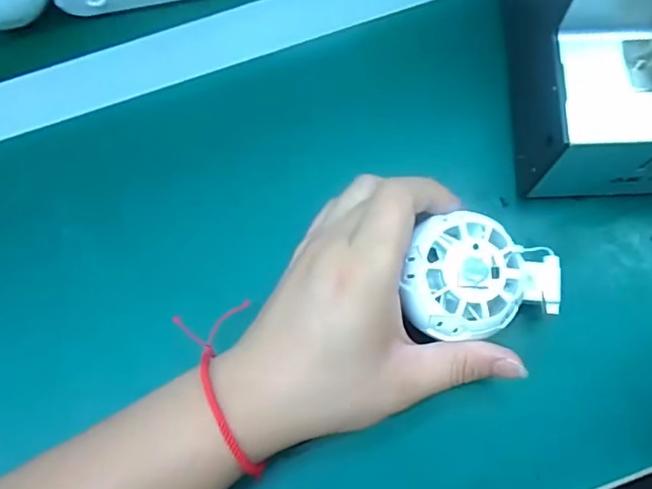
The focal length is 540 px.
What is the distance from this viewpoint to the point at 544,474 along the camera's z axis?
0.878ft

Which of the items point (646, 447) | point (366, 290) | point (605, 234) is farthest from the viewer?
point (605, 234)

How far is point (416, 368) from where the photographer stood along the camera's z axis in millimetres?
239

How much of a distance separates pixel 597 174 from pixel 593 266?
54 millimetres

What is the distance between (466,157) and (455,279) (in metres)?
0.281

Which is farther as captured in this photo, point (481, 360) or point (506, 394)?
point (506, 394)

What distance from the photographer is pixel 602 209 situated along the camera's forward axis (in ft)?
0.963

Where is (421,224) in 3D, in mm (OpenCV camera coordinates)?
(47, -10, 253)

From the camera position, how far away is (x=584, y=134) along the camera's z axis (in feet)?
0.781

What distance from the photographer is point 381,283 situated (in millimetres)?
230

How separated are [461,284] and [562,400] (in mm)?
101

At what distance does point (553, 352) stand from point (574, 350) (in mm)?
11

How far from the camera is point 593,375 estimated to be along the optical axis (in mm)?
277

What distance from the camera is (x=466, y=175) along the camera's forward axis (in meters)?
0.498

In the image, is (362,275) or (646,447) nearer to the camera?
(362,275)

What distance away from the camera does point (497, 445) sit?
0.275 m

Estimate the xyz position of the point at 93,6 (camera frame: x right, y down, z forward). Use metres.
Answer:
(-0.143, -0.148, 0.351)

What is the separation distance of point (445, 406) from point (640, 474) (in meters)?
0.105

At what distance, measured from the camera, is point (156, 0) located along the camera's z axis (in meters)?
0.357

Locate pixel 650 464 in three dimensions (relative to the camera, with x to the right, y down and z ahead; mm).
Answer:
(168, 114, 260)

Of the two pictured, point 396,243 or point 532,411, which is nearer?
point 396,243

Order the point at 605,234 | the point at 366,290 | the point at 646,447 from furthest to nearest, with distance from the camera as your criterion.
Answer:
the point at 605,234
the point at 646,447
the point at 366,290

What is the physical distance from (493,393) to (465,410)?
1.8cm
